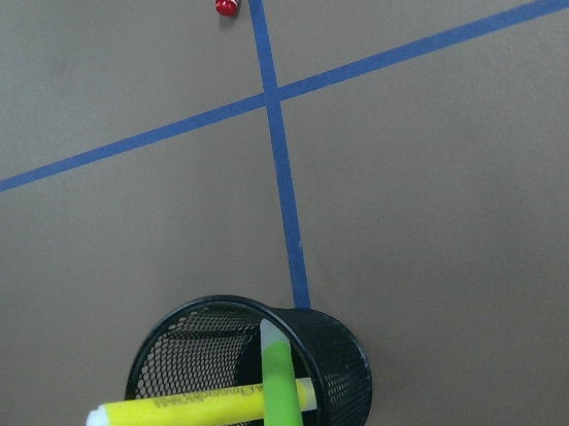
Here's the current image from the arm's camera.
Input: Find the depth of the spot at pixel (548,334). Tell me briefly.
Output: About 0.232 meters from the camera.
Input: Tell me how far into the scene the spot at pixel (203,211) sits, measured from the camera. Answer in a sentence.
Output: The depth is 0.318 meters.
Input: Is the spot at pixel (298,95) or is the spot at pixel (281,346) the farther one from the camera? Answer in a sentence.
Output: The farther one is the spot at pixel (298,95).
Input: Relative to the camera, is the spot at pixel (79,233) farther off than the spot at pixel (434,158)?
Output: Yes.
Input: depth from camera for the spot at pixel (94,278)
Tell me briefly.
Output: 0.340 meters from the camera.
